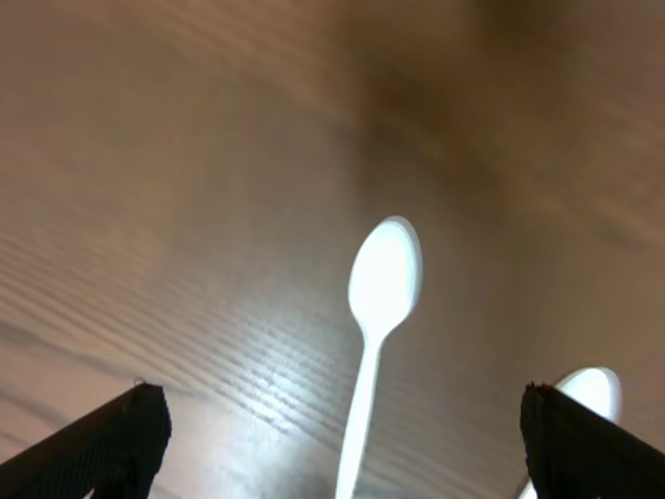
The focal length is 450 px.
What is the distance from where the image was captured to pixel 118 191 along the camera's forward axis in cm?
26.1

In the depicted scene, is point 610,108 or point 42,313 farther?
point 42,313

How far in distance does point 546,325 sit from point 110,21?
0.983ft

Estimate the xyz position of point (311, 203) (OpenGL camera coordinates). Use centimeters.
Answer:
(-1.2, 2.6, -25.4)

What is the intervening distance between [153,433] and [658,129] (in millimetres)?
277

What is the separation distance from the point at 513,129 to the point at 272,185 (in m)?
0.136

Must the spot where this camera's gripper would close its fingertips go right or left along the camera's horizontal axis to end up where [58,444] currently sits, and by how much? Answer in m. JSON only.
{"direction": "left", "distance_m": 0.042}

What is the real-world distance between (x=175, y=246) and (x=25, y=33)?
148 millimetres

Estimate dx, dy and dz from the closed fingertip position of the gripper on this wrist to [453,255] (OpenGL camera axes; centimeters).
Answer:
(6.7, 3.0, -15.5)

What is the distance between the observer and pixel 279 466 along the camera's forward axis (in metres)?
0.267

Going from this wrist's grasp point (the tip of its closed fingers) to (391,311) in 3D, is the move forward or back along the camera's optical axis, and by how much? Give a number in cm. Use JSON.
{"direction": "forward", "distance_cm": 16.0}

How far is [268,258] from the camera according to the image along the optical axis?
25.8cm

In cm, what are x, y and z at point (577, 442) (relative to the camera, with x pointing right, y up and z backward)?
(3.9, -3.1, -7.1)

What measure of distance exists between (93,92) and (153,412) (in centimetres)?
22.9

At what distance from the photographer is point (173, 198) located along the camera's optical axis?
0.259 m

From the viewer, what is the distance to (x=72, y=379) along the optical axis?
0.272 metres

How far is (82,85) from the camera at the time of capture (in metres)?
0.258

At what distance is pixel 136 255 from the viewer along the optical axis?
0.864ft

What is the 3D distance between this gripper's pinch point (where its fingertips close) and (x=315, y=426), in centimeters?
18.3

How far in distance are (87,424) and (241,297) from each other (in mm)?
187

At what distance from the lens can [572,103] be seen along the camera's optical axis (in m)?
0.240

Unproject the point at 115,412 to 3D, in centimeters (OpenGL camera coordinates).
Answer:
(-3.8, -2.9, -8.0)

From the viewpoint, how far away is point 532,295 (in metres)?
0.249

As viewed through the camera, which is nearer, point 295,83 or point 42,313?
point 295,83
